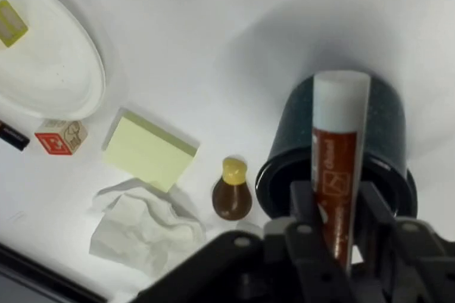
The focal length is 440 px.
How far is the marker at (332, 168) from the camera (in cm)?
15.0
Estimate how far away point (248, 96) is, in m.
0.364
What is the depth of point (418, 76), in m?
0.312
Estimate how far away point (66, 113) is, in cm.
41.2
